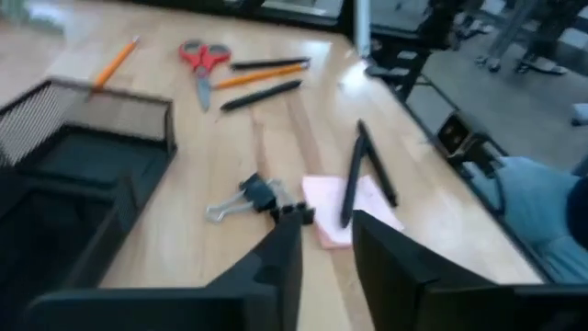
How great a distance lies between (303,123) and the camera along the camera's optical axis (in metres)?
0.357

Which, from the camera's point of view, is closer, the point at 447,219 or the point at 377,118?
the point at 447,219

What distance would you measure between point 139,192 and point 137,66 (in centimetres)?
23.0

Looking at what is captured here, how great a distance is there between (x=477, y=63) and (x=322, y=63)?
3.896 meters

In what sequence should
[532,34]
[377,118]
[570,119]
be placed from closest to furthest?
[377,118], [570,119], [532,34]

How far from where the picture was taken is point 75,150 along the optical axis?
253 mm

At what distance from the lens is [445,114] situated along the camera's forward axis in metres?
2.346

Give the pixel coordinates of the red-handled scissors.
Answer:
(203, 61)

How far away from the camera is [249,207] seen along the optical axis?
244mm

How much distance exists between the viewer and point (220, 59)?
43.4 centimetres

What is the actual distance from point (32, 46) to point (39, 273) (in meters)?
0.341

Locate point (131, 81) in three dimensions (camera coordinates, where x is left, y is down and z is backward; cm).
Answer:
(19.7, -10.4, -35.3)

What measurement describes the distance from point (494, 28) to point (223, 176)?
4.506 meters

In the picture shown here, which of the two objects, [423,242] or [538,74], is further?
[538,74]

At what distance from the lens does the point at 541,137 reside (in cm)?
237.1

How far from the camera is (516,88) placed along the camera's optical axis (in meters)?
3.151

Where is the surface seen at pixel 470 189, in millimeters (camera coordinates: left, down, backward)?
(-191, 23, -324)

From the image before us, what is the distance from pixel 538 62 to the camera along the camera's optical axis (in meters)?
3.450
